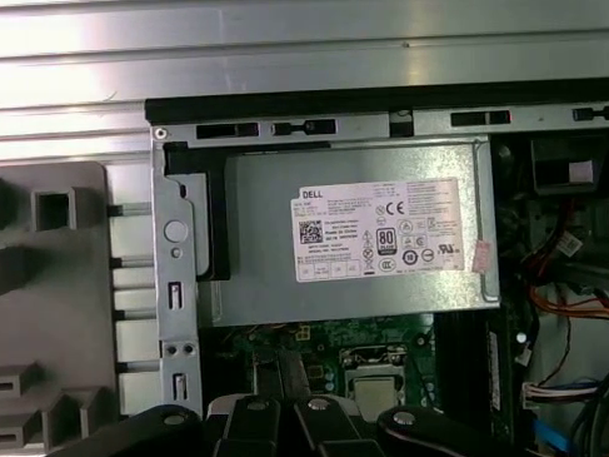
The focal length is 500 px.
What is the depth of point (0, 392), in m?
0.34
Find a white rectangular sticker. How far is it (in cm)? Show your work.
Pixel: (362, 229)
Edge pixels: (292, 235), (461, 224)
Size in pixels = sqrt((461 - 292)^2 + (235 - 224)^2) = 169 px
Actual size: about 7.7 cm
Distance = focal length * actual size / size in pixels = 500 * 7.7 / 169 = 22.8 cm
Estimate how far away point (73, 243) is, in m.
0.37
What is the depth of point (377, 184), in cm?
22.4
